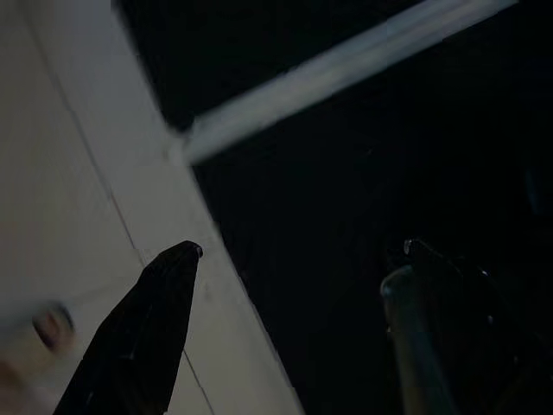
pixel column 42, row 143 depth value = 795mm
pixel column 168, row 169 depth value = 675mm
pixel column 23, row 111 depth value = 805mm
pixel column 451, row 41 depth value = 578mm
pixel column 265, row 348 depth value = 709mm
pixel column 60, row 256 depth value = 808mm
